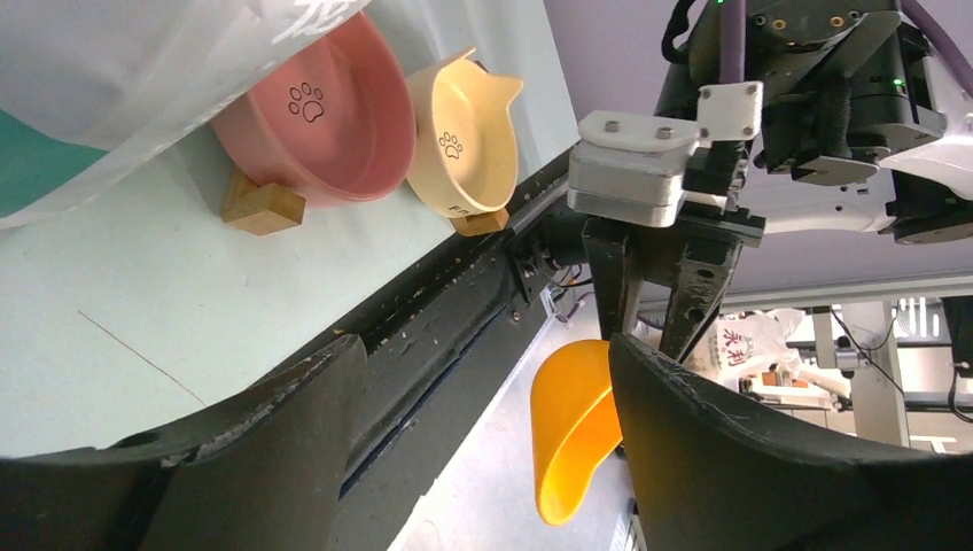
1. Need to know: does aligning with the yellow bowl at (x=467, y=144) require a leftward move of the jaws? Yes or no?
yes
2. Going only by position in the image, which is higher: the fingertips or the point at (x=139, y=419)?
the fingertips
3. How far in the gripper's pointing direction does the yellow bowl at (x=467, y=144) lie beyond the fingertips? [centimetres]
29.2 cm
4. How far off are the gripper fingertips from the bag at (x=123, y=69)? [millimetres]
105 mm
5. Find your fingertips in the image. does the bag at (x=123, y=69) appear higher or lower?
higher
